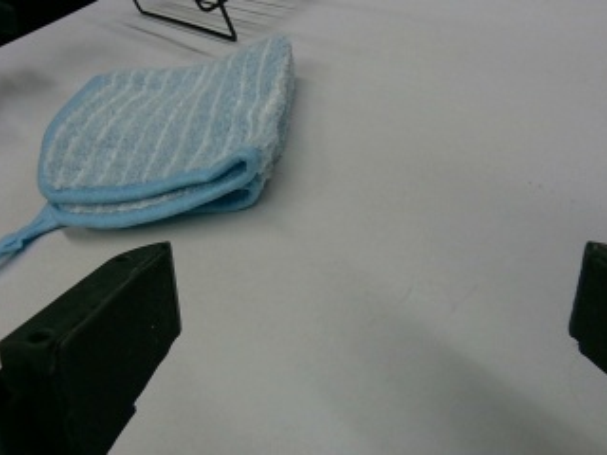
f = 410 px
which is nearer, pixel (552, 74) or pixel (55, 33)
pixel (552, 74)

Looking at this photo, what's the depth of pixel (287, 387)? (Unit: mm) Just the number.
150

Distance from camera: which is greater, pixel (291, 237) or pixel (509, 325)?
pixel (291, 237)

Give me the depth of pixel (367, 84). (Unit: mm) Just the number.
269

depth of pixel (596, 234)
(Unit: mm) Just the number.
154

